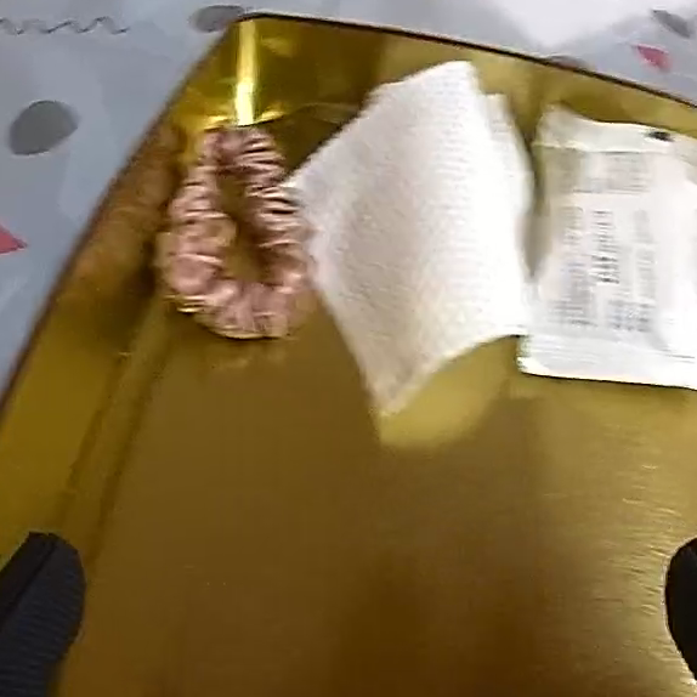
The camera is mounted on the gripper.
Prompt: Please work out how wide the brownish-pink scrunchie is.
[A] 47 millimeters
[B] 100 millimeters
Response: [A]

Prompt: Report the depth value at the brownish-pink scrunchie.
[A] 50 millimeters
[B] 221 millimeters
[C] 82 millimeters
[D] 134 millimeters
Response: [B]

Prompt: At what distance from the camera does the white printed packet appear?
[A] 222 millimeters
[B] 861 millimeters
[C] 1694 millimeters
[D] 437 millimeters
Response: [A]

